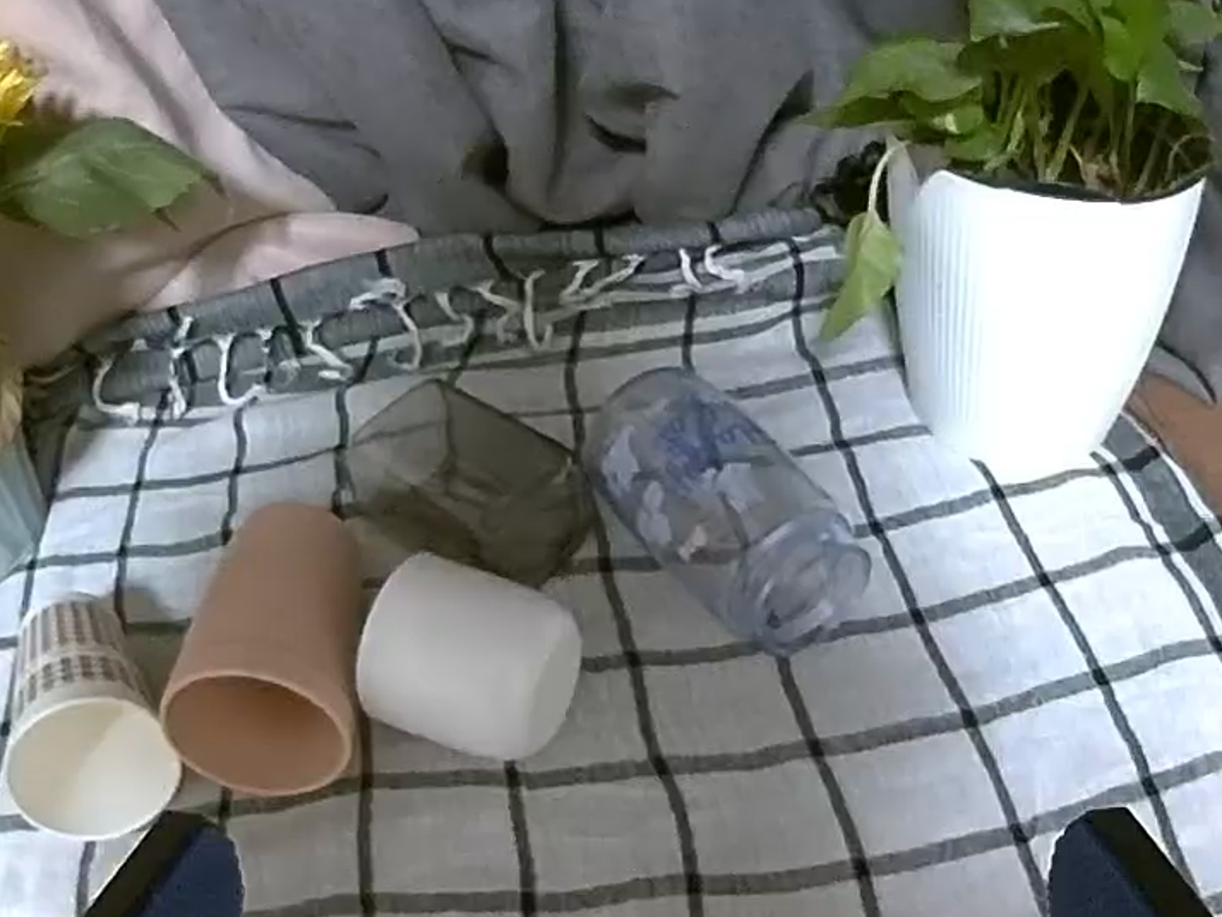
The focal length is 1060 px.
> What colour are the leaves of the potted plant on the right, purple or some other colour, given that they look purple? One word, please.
Green
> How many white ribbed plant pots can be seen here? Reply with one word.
One
> The white cup at [468, 652] is how far from the camera?
0.370 meters from the camera.
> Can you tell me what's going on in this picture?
Several cups and a clear bluish bottle-like container lie on their sides on a checked cloth, with a potted green plant at the right and grey fabric behind.
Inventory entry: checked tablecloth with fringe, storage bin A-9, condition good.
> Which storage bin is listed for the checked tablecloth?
Bin A-9
